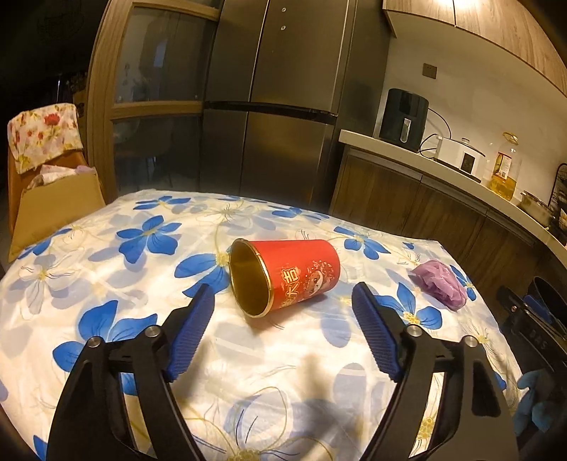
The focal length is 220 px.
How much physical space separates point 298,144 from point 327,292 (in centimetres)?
65.3

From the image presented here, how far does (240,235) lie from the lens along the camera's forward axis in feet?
0.937

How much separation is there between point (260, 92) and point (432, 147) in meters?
0.928

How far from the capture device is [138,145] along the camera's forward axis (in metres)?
0.843

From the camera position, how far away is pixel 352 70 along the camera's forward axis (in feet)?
2.083

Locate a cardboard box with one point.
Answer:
(52, 205)

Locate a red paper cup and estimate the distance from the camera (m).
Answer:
(287, 274), 0.154 m

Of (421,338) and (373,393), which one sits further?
(373,393)

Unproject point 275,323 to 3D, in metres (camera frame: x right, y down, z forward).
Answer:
(-0.006, 0.078, 0.175)

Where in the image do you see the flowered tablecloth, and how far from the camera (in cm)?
(106, 284), 15.6 cm

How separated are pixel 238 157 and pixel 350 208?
53.6 centimetres

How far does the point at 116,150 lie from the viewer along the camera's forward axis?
0.746m

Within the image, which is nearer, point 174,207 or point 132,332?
point 132,332

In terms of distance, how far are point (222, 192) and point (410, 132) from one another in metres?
0.983

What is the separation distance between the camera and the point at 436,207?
2.128 feet

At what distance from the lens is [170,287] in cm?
18.3

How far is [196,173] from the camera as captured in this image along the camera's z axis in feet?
3.836

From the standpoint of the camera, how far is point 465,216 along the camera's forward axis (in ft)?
1.912

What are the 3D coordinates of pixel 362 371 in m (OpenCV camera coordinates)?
(0.065, 0.112, 0.141)

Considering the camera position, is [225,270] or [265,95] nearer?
[225,270]
